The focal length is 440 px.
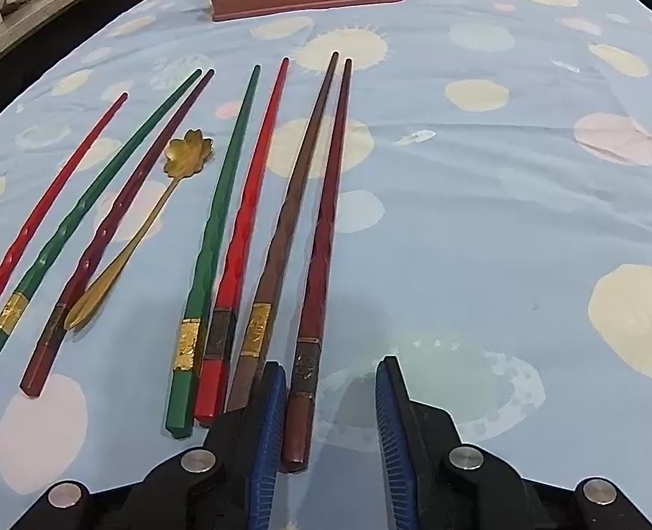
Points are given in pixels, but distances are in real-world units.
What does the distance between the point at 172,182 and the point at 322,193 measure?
7.8 centimetres

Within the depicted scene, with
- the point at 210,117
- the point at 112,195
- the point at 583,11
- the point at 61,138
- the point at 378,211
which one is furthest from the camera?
the point at 583,11

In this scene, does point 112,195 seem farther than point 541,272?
Yes

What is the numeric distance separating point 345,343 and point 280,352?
0.021 m

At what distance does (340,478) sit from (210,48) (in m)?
0.325

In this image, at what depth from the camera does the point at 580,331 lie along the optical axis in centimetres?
12.6

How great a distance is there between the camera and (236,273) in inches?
6.25

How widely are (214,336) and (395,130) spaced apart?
0.131m

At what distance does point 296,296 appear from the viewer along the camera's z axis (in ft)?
0.499

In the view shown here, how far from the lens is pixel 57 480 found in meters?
0.116

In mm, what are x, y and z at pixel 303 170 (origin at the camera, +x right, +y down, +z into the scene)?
(-10, -42, 195)

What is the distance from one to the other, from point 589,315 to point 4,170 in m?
0.359

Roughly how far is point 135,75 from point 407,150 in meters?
0.245

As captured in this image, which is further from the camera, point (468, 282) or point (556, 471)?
point (468, 282)

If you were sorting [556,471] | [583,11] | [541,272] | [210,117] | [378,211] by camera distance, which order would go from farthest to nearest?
1. [583,11]
2. [210,117]
3. [378,211]
4. [541,272]
5. [556,471]

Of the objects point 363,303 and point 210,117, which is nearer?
point 363,303

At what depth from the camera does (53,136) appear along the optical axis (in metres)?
0.274

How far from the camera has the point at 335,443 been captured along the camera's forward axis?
0.118m

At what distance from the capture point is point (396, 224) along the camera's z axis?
16.8 centimetres

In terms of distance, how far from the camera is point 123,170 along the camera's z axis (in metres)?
0.224

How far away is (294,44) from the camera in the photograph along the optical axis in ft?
0.967

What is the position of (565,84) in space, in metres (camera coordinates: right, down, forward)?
(0.140, -0.106, 0.219)

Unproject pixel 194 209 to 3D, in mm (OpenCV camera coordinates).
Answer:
(-58, -25, 191)
